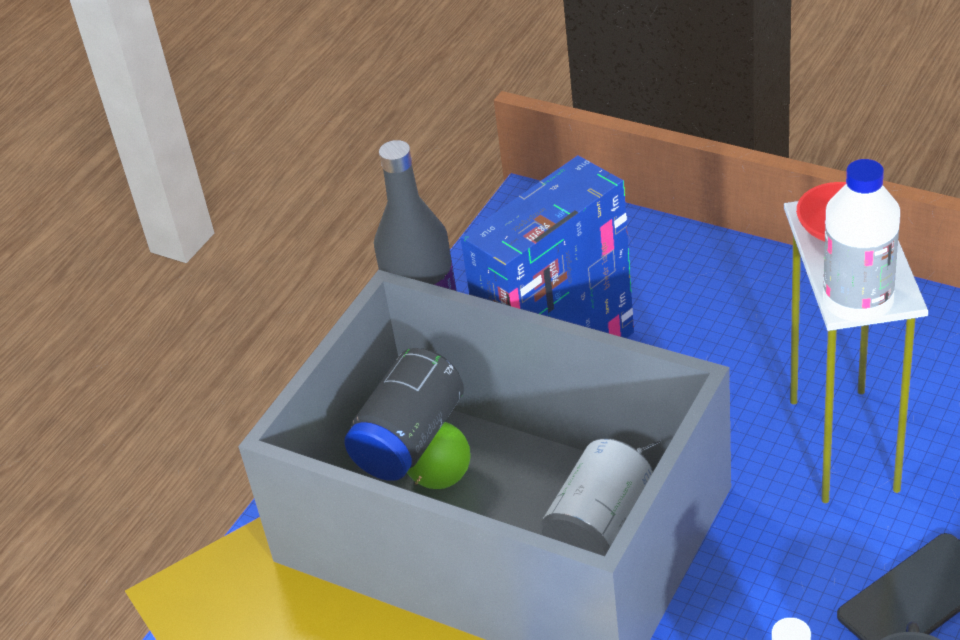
- Estimate the camera's range to the box at <558, 251>.
- 1.73 m
- What depth does the camera see the can at <597, 496> at?
- 1.64 m
- How much distance lies between the bottle at <861, 245> and the can at <597, 496>, point to point?
- 0.36 m
- The bottle at <861, 245> — depth?
- 1.45 m
- How much farther from the camera is pixel <79, 278> than the jar at <404, 414>?
- 1.73 m
- between pixel <655, 304> and pixel <633, 633> which is further from camera
- Pixel <655, 304>
- How far is the box at <558, 251> to the jar at <404, 414>?
- 0.23 m
- How distant is pixel <479, 326> from pixel <633, 633>?
- 0.35 m
